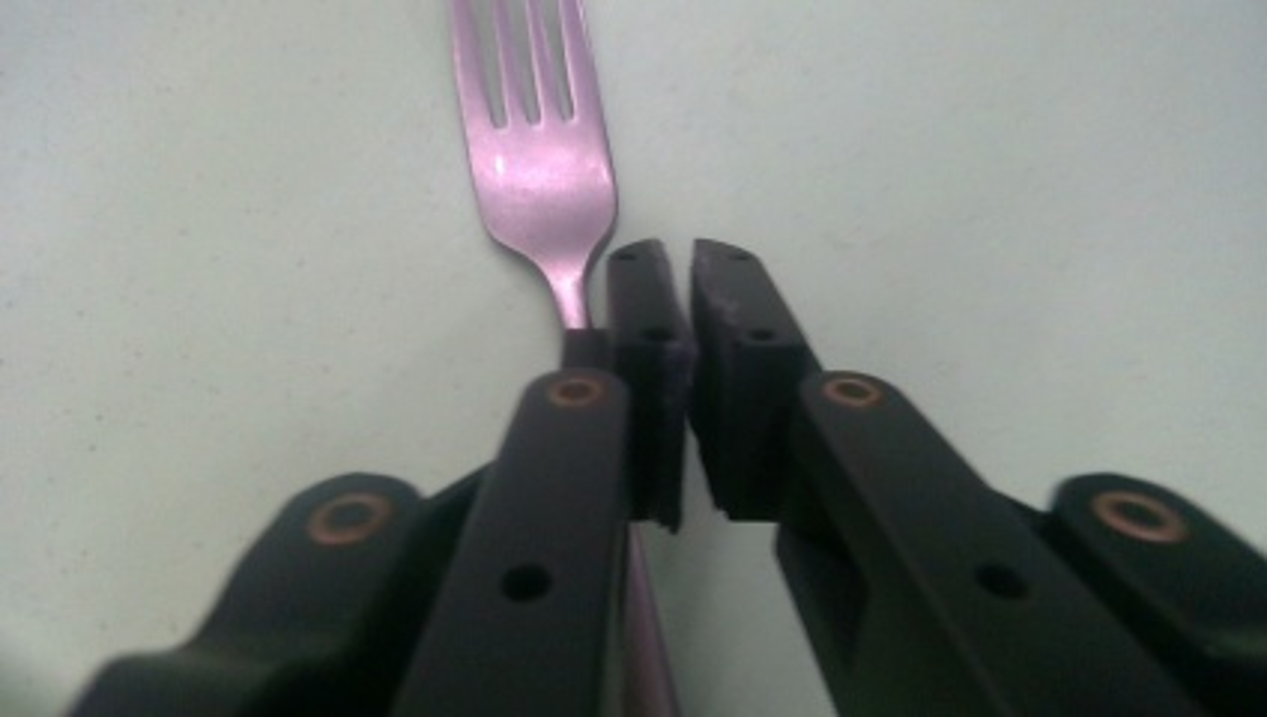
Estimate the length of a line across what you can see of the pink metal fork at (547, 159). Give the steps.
Physical span ≈ 2.5 cm
Endpoints: (470, 172), (609, 149)
Span in the image = √((609 - 470)² + (172 - 149)²) = 141 px
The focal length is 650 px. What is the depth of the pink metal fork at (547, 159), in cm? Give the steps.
Distance = focal length · physical span / span in the image = 650 · 2.5 / 141 = 11.5 cm
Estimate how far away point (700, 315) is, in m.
0.095
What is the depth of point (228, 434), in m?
0.105
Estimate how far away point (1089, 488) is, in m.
0.064
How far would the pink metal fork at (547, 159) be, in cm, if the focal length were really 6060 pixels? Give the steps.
Distance = focal length · physical span / span in the image = 6060 · 2.5 / 141 = 107.4 cm
